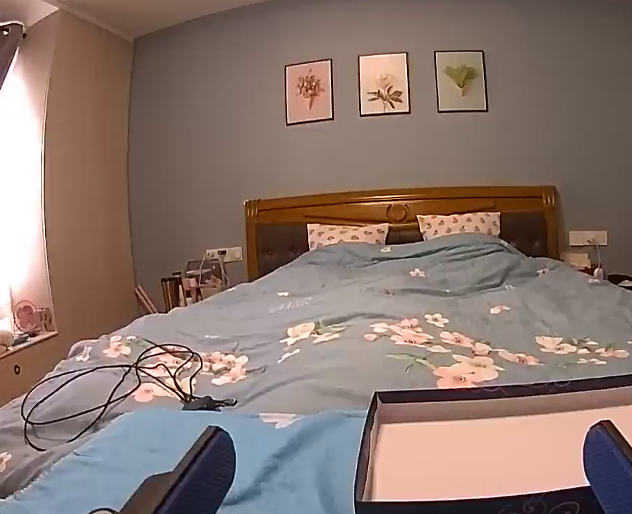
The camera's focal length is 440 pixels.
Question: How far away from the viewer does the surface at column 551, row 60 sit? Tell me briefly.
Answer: The surface at column 551, row 60 lies at roughly 2.16 meters from the camera.

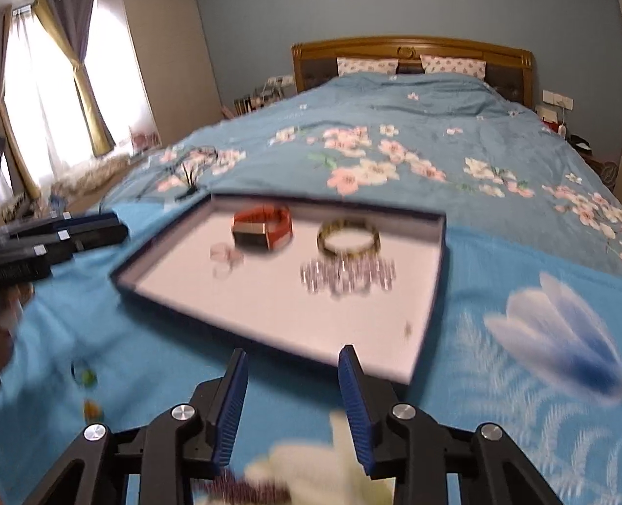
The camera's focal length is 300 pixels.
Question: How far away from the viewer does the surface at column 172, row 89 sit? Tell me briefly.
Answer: The surface at column 172, row 89 lies at roughly 2.18 meters from the camera.

